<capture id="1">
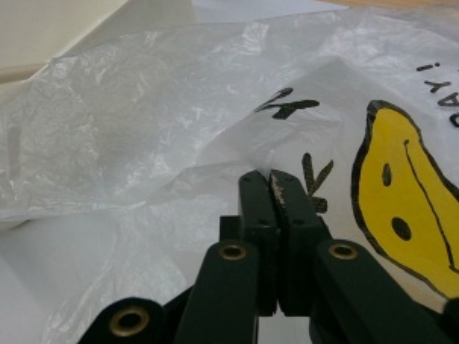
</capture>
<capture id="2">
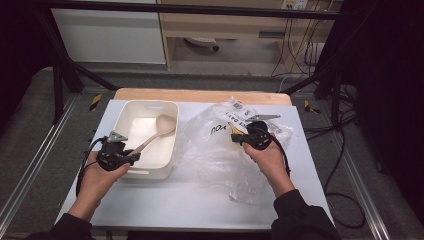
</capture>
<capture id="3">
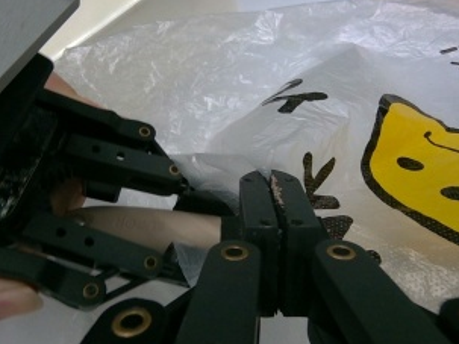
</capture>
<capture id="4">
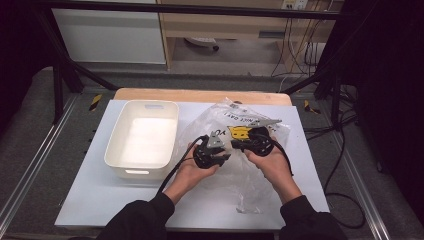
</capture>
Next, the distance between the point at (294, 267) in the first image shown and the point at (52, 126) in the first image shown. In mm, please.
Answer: 185 millimetres.
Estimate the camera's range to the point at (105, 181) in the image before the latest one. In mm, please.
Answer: 144 millimetres.
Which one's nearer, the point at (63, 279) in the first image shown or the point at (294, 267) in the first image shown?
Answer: The point at (294, 267) in the first image shown.
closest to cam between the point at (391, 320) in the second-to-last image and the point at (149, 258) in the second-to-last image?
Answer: The point at (391, 320) in the second-to-last image.
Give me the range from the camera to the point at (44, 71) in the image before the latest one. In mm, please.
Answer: 80 millimetres.
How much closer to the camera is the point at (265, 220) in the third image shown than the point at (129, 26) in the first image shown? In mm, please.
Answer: 136 millimetres.
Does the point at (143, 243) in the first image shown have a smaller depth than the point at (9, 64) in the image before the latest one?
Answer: Nope.
